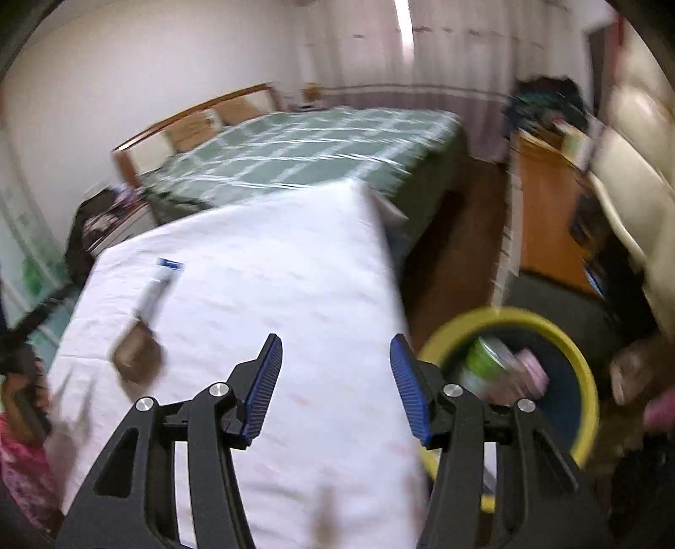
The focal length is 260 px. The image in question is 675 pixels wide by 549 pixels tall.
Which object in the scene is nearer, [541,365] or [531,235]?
[541,365]

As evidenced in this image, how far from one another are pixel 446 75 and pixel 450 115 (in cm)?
96.7

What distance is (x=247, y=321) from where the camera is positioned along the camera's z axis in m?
0.27

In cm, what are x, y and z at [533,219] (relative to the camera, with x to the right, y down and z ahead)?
(58.9, -17.0, 59.0)

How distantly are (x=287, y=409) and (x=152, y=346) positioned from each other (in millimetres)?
184

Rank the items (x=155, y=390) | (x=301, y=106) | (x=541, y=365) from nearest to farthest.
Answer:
(x=155, y=390), (x=541, y=365), (x=301, y=106)

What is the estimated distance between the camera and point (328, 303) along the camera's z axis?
26.8cm

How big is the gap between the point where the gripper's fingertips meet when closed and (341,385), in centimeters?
9.0

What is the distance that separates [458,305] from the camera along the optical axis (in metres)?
1.18

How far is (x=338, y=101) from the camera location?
275.8 cm

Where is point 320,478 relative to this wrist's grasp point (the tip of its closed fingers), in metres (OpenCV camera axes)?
(-0.012, 0.110, 0.017)

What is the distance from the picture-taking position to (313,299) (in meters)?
0.27

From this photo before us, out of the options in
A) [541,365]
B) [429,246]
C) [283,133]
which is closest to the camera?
[541,365]

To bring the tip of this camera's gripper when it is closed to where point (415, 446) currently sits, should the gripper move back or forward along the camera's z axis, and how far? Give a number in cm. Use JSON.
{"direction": "forward", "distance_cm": 2.9}

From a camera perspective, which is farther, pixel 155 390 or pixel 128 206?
pixel 128 206

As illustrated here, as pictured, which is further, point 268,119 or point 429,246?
point 268,119

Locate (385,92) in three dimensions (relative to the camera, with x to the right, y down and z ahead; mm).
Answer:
(583, -2126, 2403)

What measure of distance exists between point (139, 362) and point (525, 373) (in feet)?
1.53

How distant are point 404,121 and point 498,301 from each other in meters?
1.40

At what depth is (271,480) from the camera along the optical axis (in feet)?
0.48

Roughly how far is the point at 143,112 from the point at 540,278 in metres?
2.88

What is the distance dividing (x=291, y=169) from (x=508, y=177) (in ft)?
7.22

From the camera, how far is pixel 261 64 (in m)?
2.23

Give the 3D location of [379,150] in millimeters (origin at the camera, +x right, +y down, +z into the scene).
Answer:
(195, -554, 1030)

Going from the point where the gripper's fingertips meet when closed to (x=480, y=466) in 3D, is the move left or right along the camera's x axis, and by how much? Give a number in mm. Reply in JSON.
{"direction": "right", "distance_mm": 34}

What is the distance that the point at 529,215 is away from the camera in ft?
2.00

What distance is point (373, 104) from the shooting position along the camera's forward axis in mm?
2573
